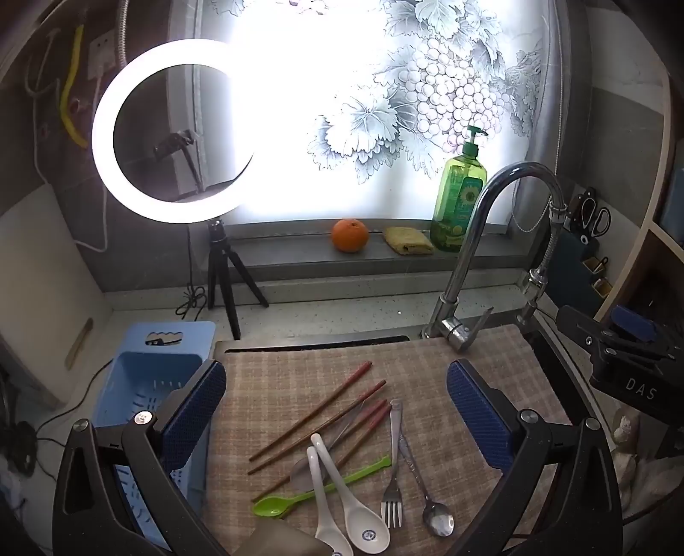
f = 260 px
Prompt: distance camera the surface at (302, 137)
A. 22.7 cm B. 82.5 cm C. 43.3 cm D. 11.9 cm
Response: C

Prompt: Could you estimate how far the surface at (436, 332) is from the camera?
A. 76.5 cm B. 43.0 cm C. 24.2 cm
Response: B

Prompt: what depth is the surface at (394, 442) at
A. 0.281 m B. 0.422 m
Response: A

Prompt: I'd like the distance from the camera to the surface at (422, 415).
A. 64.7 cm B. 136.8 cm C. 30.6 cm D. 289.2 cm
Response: C

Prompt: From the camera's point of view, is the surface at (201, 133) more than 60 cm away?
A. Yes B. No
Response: B

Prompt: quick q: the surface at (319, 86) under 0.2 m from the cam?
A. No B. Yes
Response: A

